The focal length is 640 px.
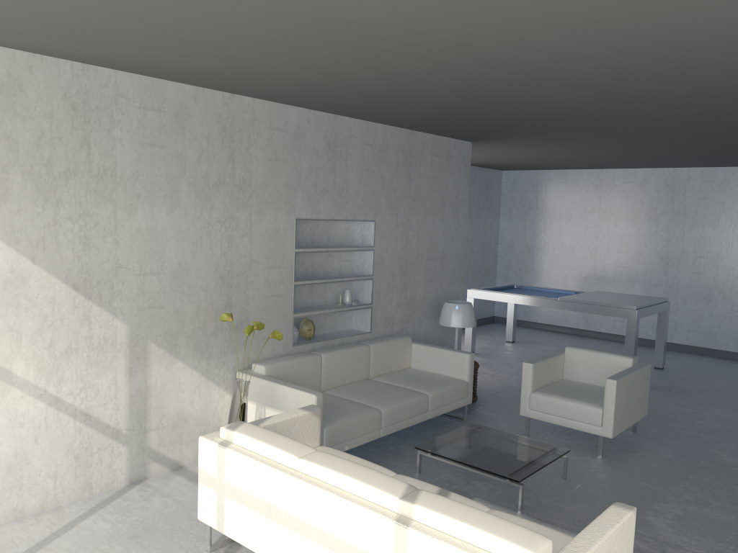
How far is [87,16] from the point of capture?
2.63 meters

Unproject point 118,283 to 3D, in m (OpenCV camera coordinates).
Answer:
(-1.49, 0.04, 3.80)

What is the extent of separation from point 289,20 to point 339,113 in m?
2.40

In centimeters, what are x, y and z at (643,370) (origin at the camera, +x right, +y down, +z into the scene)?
(218, 75, 507)

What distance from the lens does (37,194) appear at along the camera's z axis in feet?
11.2

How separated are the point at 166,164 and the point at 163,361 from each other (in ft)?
4.08

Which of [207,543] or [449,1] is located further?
[207,543]

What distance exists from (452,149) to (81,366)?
4034 mm

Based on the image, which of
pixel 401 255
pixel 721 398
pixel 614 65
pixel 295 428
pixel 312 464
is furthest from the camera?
pixel 721 398

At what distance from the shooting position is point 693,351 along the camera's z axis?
862cm

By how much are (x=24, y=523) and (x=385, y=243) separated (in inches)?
134

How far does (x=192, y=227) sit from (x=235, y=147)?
633 mm

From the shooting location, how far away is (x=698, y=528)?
3.67m

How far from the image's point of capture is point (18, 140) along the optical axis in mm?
3315

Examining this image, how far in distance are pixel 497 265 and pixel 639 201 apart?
243 cm

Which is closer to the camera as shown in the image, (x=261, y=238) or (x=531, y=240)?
(x=261, y=238)

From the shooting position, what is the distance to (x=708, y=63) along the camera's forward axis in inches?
119

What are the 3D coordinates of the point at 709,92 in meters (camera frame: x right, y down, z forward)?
(1.96, -1.06, 3.68)

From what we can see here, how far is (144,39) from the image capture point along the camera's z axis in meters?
2.97

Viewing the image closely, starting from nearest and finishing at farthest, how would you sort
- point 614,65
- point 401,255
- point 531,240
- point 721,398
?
point 614,65 → point 401,255 → point 721,398 → point 531,240

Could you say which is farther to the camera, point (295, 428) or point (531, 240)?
point (531, 240)

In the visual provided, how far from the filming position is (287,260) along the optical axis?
4.81 meters

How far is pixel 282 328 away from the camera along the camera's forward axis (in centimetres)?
483
